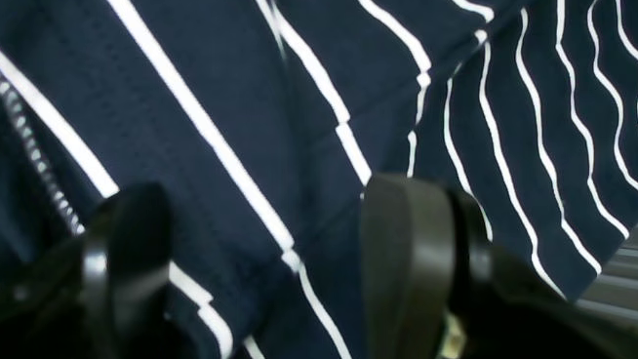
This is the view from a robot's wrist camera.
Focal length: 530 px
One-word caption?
Fabric
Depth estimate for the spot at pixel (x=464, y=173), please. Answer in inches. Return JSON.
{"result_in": 7.8}
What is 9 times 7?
63
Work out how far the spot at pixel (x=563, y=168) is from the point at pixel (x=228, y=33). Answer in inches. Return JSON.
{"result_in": 6.4}
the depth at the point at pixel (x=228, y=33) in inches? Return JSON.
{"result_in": 5.2}
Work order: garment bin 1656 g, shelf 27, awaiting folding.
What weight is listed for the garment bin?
1656 g
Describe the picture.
Two blurry dark gripper fingers are in front of a dark navy fabric garment with white stripes, lying on a surface partly visible at the right edge.
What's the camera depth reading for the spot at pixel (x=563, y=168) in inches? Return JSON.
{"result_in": 9.1}
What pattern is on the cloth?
White stripes on dark navy
